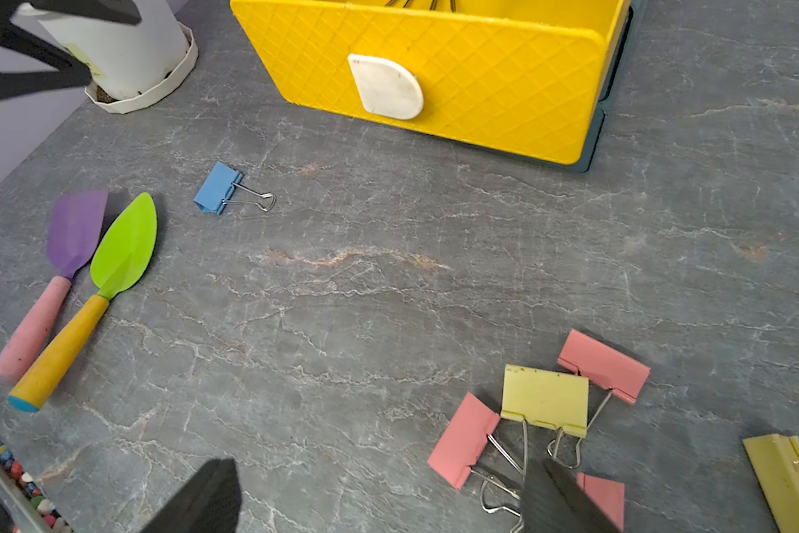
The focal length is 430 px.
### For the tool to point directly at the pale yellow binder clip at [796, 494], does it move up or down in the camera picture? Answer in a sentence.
Move down in the image.

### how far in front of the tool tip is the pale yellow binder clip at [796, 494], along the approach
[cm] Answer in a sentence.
I'd say 8.7 centimetres.

